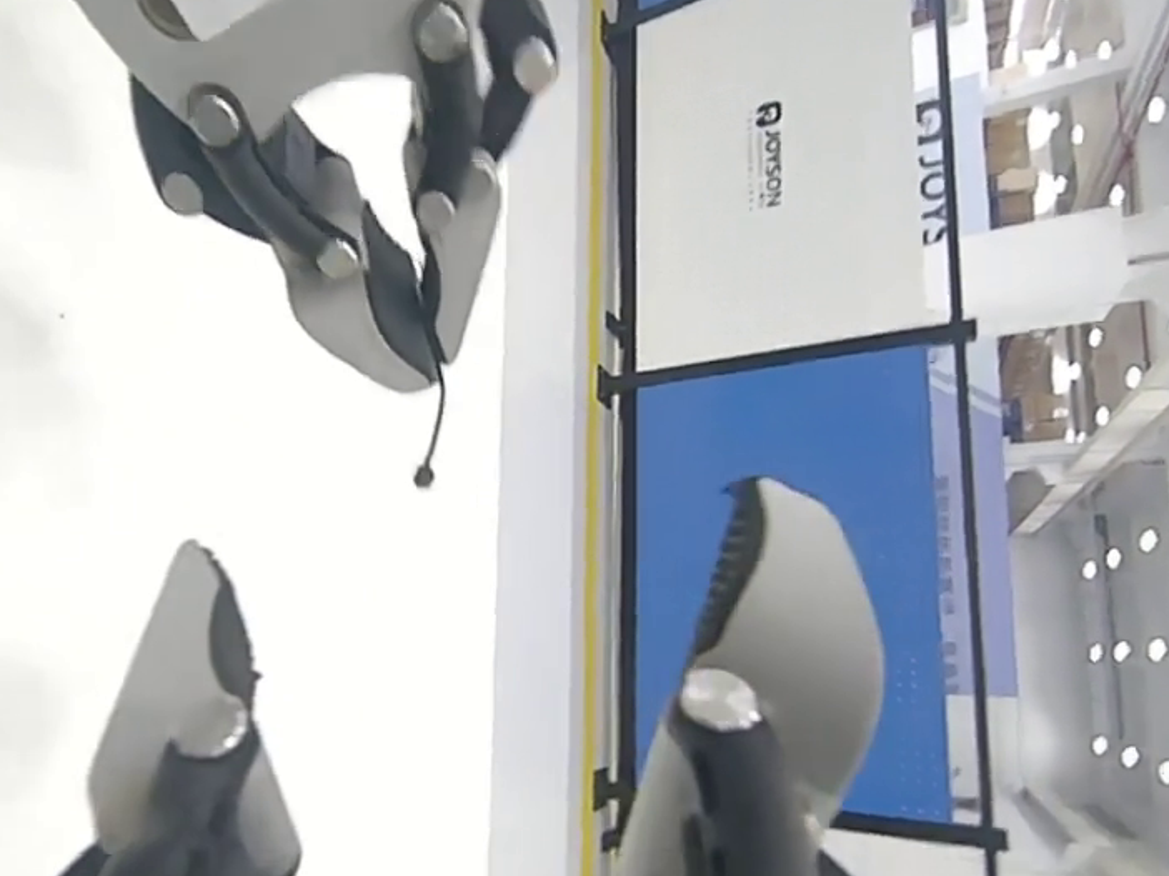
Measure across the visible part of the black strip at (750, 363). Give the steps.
Actual size ≈ 77.4 cm
Opposite edges: (617, 384), (976, 329)
Size in pixels = √((976 − 617)² + (384 − 329)²) = 363 px
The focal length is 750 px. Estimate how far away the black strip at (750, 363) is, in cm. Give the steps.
Depth = focal length × actual size ÷ size in pixels = 750 × 77.4 ÷ 363 = 159.9 cm
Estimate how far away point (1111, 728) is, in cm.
499.5
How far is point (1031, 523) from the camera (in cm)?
499.8
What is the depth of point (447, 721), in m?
0.50
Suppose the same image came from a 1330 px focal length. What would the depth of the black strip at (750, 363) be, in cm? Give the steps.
Depth = focal length × actual size ÷ size in pixels = 1330 × 77.4 ÷ 363 = 283.6 cm
